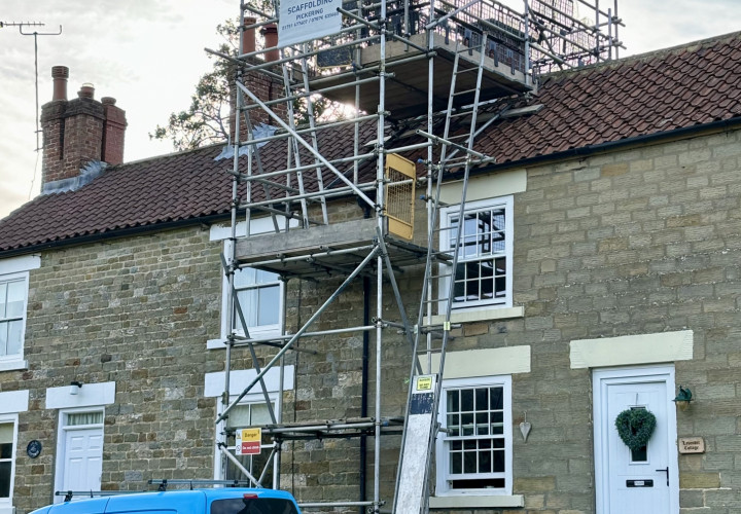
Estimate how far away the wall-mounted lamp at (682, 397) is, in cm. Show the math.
Edges: (687, 387), (679, 409)
Physical span ~ 26.7 cm
Span in the image = sqrt((687 - 679)**2 + (409 - 387)**2) = 23 px
Focal length ~ 1300 px
Depth = focal length * physical span / span in the image = 1300 * 26.7 / 23 = 1509.1 cm
